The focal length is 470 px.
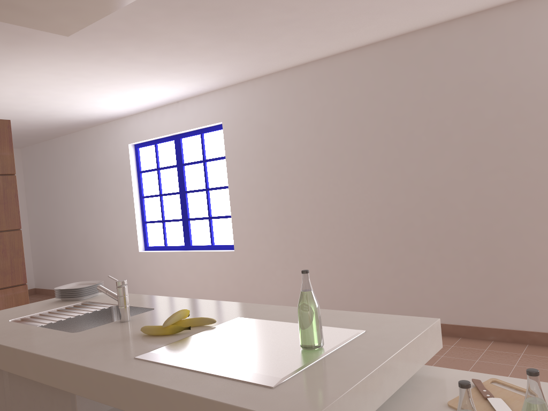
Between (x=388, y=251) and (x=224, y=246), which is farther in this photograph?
(x=224, y=246)

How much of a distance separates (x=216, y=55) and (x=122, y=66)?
2.68ft

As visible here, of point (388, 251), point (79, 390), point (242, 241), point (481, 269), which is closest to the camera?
point (79, 390)

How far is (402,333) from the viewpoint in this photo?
4.85 feet

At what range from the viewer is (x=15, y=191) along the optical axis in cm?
344

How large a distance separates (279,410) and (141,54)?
3.40 metres

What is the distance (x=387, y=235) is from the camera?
13.6 feet

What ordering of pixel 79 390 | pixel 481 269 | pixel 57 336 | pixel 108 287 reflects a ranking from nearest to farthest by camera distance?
pixel 79 390 → pixel 57 336 → pixel 481 269 → pixel 108 287

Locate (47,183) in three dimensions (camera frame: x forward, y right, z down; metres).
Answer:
(7.64, -3.65, -0.35)

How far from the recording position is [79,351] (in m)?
1.61

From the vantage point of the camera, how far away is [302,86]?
179 inches

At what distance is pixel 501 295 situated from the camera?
11.8 ft

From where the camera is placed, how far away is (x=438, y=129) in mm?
3806

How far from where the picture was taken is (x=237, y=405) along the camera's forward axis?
1.07 meters

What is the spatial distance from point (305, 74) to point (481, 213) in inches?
80.2

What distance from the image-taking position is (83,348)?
5.38 feet

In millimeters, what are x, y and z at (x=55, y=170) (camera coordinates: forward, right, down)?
(7456, -3435, -542)

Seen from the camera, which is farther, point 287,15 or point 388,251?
point 388,251

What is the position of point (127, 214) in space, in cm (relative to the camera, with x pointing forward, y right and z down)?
(640, -198, 13)

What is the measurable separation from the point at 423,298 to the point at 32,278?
6808 millimetres

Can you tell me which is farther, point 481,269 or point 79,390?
point 481,269

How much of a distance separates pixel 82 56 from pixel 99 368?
119 inches

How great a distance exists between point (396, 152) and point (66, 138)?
17.4ft
